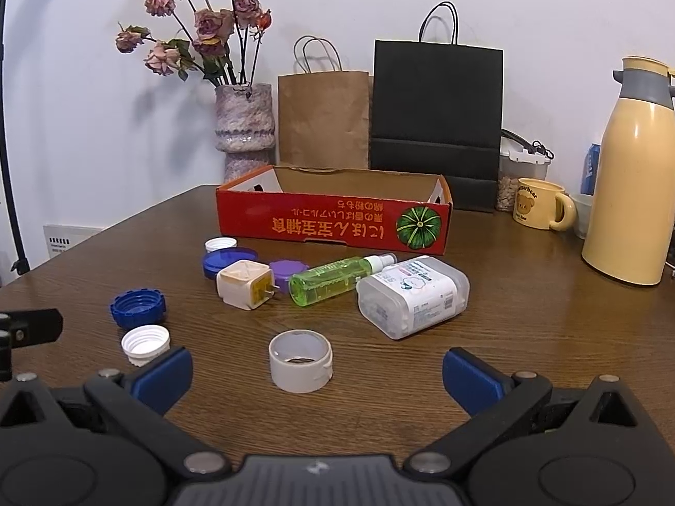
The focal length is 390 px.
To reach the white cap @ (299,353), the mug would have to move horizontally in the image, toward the left.
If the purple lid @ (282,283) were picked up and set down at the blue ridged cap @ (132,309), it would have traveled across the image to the left.
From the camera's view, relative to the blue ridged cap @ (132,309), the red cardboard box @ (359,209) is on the right.
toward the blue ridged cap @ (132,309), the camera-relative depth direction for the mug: closer
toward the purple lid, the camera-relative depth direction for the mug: closer
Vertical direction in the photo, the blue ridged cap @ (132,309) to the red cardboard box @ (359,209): up.
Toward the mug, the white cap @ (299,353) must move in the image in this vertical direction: up.
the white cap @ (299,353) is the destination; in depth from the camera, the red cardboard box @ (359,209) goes closer
